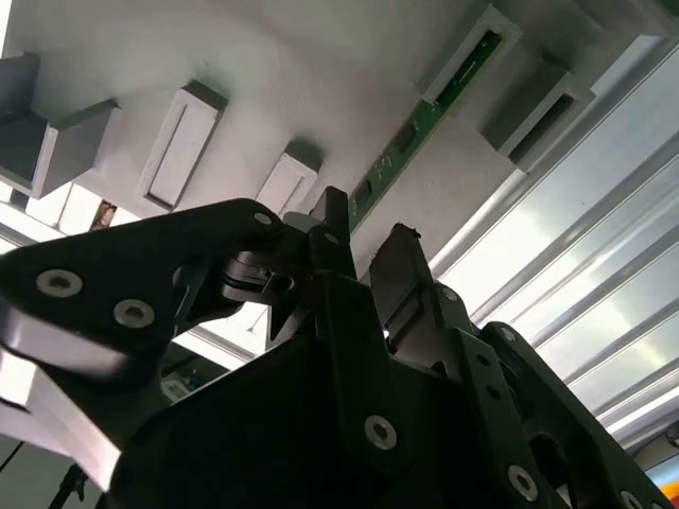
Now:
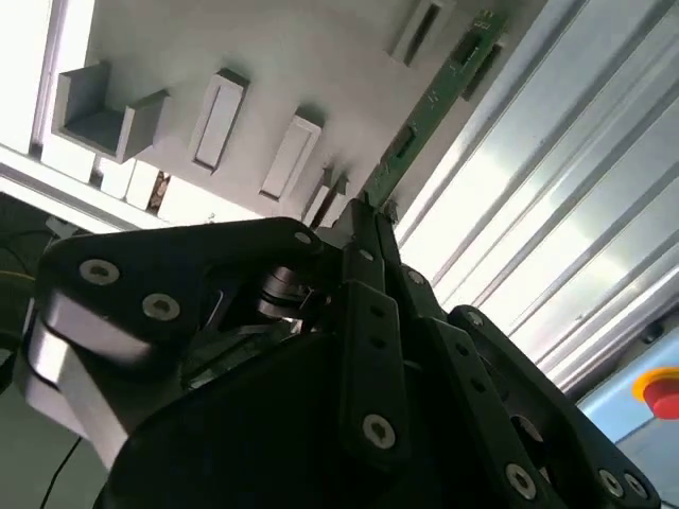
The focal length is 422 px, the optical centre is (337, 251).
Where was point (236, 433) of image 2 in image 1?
on the gripper
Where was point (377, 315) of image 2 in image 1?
on the gripper
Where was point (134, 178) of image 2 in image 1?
[69, 206]
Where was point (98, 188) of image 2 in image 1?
[22, 210]
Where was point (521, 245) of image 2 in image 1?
[544, 325]
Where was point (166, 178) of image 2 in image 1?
[112, 206]
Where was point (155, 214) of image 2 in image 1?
hidden
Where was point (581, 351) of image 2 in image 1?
hidden
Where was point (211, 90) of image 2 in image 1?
[175, 109]
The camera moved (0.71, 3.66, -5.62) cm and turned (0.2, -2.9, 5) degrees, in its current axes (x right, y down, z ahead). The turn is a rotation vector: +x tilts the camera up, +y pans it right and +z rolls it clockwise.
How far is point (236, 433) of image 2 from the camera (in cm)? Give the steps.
Match in image 1: it moves with the camera, so can't triangulate
Estimated depth ≈ 6.2 cm
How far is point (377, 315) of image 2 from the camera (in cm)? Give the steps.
Match in image 1: it moves with the camera, so can't triangulate
Estimated depth ≈ 9.6 cm
